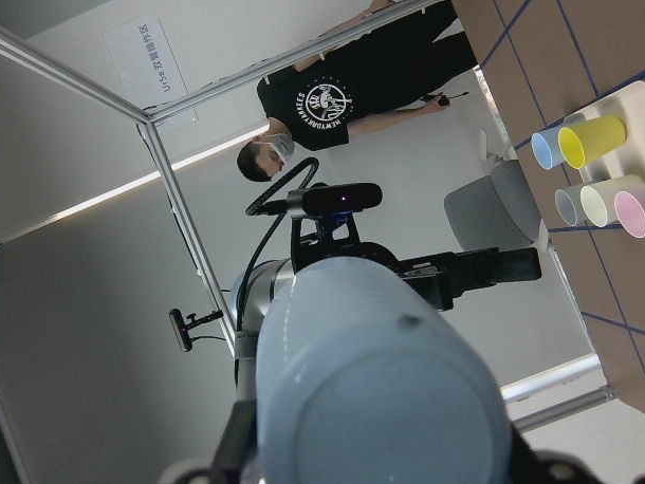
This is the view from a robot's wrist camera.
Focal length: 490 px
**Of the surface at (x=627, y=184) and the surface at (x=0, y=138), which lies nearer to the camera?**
surface at (x=627, y=184)

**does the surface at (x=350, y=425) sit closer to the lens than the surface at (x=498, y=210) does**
Yep

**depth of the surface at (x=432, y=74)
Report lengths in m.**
2.16

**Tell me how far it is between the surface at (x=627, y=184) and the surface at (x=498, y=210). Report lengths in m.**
1.47

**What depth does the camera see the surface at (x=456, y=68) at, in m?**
2.17

